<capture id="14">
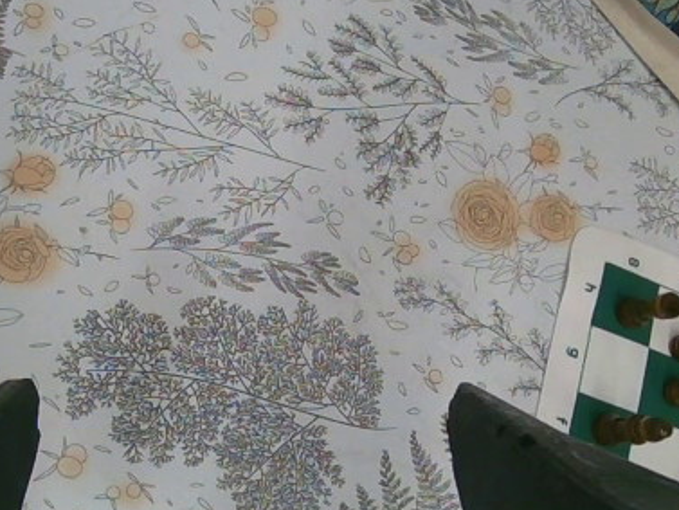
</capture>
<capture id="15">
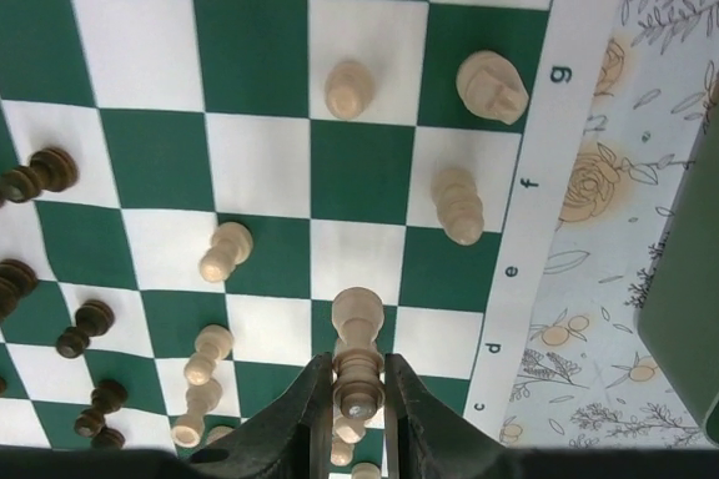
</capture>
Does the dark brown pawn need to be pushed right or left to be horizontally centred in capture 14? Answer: left
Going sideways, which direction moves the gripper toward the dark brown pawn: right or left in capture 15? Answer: left
